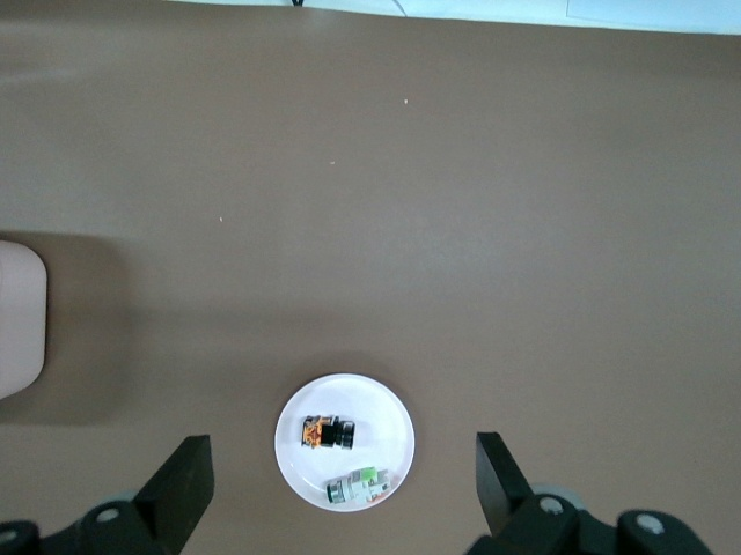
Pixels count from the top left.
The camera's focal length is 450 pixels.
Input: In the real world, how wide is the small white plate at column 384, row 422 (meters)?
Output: 0.186 meters.
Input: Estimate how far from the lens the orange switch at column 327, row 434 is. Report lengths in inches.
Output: 22.7 inches.
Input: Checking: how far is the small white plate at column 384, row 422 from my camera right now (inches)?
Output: 23.6 inches.
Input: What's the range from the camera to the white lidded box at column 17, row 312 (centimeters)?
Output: 52.5 centimeters.
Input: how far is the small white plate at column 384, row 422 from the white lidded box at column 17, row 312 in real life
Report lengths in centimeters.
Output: 46.8 centimeters.
